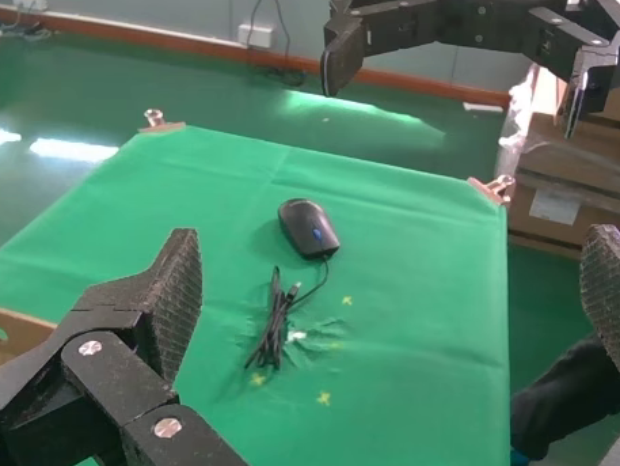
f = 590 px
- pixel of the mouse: (x=307, y=224)
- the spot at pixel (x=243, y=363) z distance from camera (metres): 0.60
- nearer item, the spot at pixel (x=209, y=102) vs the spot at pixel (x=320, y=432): spot at pixel (x=320, y=432)
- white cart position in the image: No white cart in this image.
